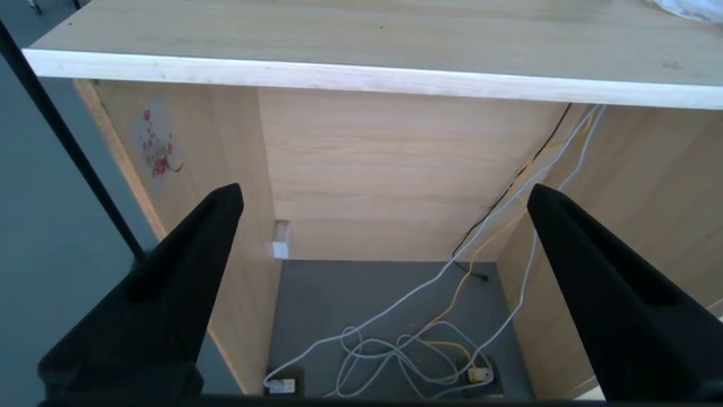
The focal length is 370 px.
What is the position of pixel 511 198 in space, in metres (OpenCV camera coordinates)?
(0.426, -0.047, 1.060)

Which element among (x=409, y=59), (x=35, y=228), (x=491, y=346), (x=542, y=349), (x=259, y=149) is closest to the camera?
(x=409, y=59)

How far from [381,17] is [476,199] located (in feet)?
2.750

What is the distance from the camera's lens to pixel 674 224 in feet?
2.140

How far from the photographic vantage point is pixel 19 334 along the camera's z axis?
43.16 inches

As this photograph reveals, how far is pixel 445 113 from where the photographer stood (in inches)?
33.94

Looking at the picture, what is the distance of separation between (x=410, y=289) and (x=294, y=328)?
1.253ft

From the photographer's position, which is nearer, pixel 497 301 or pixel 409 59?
pixel 409 59

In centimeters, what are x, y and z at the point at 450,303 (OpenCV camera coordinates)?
(28.3, 28.2, 119.2)

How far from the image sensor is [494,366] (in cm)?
109.3

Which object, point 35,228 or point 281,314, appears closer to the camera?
point 281,314

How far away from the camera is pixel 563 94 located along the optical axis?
28.2 centimetres

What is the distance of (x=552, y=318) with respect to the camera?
3.220ft

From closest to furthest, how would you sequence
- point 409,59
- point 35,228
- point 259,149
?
1. point 409,59
2. point 259,149
3. point 35,228

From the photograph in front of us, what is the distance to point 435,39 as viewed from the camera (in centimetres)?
29.7

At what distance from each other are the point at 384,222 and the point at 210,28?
893 millimetres

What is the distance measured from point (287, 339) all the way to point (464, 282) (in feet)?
1.944

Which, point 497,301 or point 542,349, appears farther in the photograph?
point 497,301

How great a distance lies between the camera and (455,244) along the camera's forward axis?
123.9 cm

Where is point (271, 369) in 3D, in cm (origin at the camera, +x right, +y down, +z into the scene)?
(-24.7, 42.6, 103.9)

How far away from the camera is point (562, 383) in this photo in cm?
94.7

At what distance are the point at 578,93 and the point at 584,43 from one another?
6.3 cm

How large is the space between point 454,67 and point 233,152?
481mm
